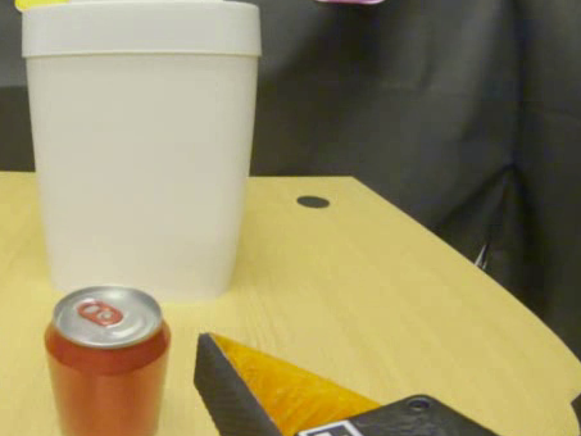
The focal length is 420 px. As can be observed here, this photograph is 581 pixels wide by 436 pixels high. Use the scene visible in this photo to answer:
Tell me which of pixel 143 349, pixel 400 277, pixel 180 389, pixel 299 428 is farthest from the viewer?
pixel 400 277

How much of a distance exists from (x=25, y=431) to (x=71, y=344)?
0.386 feet

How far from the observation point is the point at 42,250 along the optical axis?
1.344 feet

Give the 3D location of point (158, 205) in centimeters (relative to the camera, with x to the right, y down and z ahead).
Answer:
(-11.2, -1.1, 33.5)

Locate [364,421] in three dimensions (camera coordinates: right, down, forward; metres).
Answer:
(0.026, 0.057, 0.093)

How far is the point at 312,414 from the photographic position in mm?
106

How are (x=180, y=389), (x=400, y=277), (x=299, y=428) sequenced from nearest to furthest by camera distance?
(x=299, y=428), (x=180, y=389), (x=400, y=277)

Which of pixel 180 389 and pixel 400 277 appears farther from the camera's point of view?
pixel 400 277

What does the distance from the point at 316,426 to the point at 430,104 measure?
841 millimetres

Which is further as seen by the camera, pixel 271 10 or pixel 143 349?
pixel 271 10

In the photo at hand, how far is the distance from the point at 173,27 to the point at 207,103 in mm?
72

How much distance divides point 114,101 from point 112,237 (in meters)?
0.139

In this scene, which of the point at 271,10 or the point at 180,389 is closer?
the point at 180,389

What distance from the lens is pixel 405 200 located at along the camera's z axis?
89.4 centimetres

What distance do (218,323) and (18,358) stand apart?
0.174 m

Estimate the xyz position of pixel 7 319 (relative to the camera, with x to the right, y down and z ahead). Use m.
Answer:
(-0.232, 0.111, 0.284)

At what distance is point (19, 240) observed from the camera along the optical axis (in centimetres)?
41.9

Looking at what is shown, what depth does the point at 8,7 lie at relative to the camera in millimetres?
538

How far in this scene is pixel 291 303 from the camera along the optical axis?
1.329 feet

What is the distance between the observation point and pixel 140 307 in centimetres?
18.2

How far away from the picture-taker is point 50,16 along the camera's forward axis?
233 mm

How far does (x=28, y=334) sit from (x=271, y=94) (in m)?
0.613

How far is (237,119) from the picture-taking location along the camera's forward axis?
0.322 m
